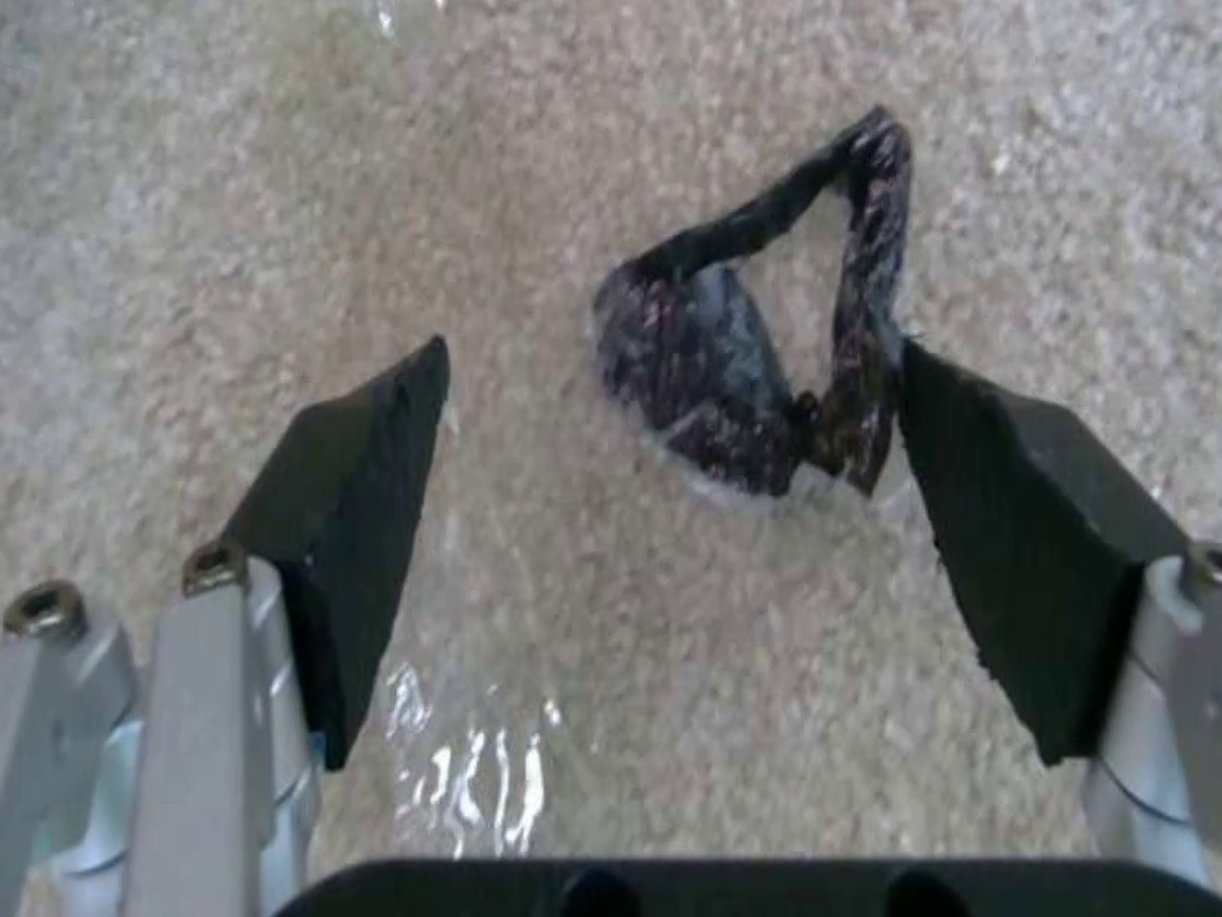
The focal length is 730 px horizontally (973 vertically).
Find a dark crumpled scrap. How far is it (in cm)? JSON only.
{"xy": [751, 350], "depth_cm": 13.0}
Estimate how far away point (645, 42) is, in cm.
14.1
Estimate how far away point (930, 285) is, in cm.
13.1
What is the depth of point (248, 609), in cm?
7.4
